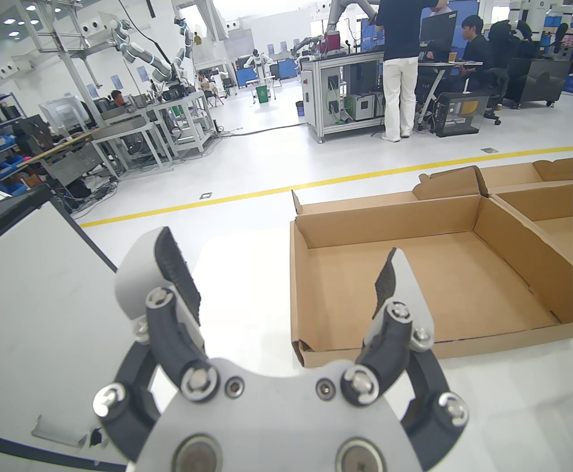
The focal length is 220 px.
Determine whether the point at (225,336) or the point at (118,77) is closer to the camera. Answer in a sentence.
Pretty sure it's the point at (225,336).
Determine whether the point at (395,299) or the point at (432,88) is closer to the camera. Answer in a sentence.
Pretty sure it's the point at (395,299).
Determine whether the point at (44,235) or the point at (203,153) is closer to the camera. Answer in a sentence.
Pretty sure it's the point at (44,235).
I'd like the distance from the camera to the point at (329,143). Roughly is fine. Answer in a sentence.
The camera is 2.8 m from the point at (329,143).
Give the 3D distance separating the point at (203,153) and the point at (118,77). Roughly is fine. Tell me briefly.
~2.6 m
